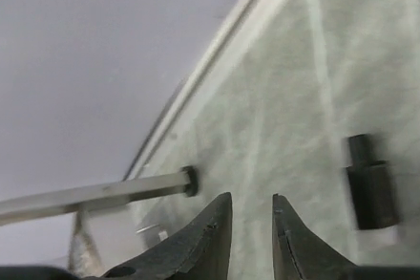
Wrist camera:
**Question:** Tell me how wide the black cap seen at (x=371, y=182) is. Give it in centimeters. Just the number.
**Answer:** 1.6

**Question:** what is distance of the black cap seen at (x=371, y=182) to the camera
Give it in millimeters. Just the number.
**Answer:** 133

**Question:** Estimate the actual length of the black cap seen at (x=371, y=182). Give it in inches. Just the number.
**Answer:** 1.4

